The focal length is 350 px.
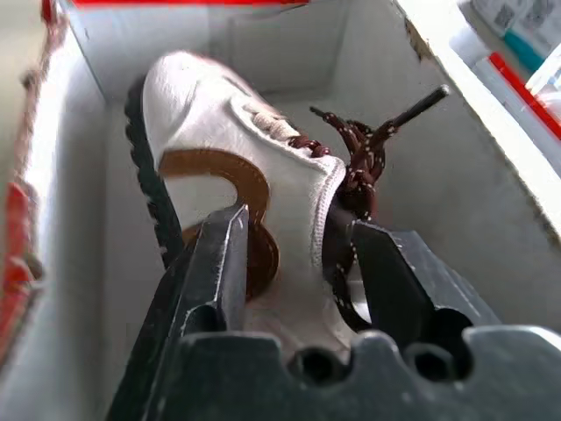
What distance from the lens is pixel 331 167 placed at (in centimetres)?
10.7

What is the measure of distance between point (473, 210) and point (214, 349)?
4.19 inches

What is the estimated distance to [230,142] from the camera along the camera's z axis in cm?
12.0

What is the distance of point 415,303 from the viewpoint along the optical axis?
0.069 m

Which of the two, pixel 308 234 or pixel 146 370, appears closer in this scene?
pixel 146 370

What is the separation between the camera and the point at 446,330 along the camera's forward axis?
65mm

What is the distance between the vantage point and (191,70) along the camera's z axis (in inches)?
5.56

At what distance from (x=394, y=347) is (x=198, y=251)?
4.3 centimetres

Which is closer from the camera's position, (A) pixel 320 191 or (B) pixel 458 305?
(B) pixel 458 305

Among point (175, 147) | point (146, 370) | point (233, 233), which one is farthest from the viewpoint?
point (175, 147)

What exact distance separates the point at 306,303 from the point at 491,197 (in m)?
0.071

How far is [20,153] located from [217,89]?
7.1 cm

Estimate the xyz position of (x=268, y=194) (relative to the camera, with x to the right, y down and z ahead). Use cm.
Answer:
(-0.2, -0.5, 10.9)

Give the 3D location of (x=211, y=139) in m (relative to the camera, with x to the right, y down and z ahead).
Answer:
(-0.023, -0.025, 0.123)

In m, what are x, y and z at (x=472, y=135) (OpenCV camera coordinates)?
(0.067, -0.025, 0.117)

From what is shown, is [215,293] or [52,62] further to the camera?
[52,62]

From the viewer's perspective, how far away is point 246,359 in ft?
0.188

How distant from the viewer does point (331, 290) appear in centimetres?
10.6

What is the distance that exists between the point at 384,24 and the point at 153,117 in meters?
0.116

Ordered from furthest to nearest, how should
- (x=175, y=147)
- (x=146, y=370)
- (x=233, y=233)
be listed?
(x=175, y=147) → (x=233, y=233) → (x=146, y=370)

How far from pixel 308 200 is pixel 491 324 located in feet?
0.185

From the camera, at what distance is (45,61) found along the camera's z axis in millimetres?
131

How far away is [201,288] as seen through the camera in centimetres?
6.5
